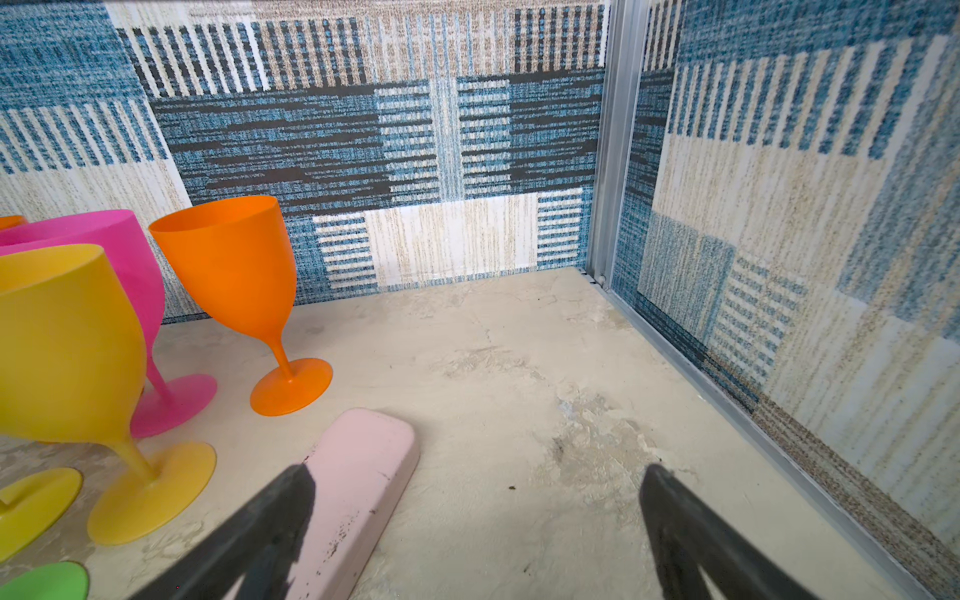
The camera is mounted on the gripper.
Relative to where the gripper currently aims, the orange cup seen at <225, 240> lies seventeen centimetres to the left and two centimetres up.
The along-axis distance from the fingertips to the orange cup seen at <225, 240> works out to sixteen centimetres.
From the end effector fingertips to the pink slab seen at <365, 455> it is seventeen centimetres.
